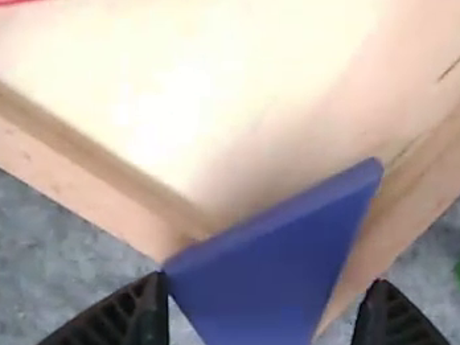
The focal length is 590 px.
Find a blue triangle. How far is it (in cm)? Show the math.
Pixel: (251, 287)
Edge pixels: (201, 243), (329, 297)
Span in pixels = √((329 − 201)² + (297 − 243)²) = 139 px
Physical span ≈ 2.8 cm
Depth = focal length × physical span ÷ span in pixels = 590 × 2.8 ÷ 139 = 11.9 cm
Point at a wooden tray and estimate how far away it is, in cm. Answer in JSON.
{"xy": [165, 106], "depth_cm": 12.2}
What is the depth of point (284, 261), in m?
0.116
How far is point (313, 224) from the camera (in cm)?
11.4
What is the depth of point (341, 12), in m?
0.113
